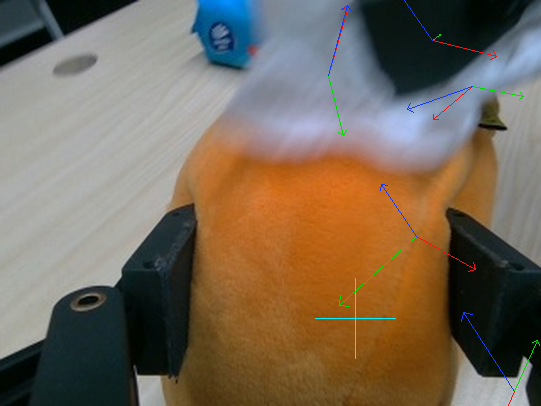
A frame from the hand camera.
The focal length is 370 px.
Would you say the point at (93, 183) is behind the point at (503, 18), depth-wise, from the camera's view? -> yes
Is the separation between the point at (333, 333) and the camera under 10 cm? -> yes
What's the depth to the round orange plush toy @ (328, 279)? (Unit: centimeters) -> It's roughly 7.2 cm from the lens.
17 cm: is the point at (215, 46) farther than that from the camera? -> yes
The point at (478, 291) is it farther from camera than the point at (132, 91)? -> no
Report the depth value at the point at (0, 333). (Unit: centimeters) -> The depth is 20.0 cm.
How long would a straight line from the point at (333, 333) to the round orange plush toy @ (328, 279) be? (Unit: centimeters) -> 1.0 cm or so.
